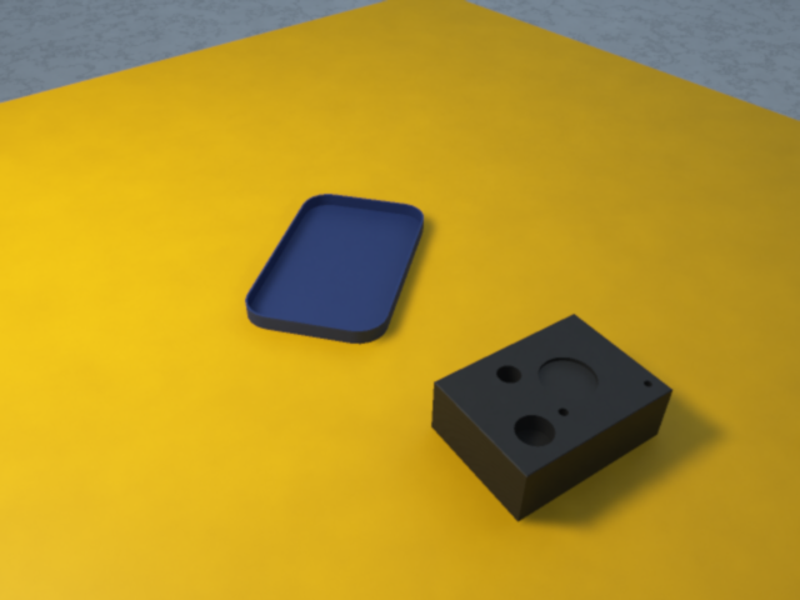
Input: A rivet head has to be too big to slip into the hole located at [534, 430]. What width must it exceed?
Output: 25mm
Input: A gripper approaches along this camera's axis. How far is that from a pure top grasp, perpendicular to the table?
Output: 51 deg
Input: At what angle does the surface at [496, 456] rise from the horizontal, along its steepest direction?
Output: 89 deg
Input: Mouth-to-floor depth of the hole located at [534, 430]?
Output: 13mm
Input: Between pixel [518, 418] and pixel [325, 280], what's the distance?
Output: 237mm
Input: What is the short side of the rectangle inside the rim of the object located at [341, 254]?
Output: 113mm
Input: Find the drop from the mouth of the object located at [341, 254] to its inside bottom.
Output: 11mm
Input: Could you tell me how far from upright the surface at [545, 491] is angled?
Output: 0 deg
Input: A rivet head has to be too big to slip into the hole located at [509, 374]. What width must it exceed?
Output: 16mm
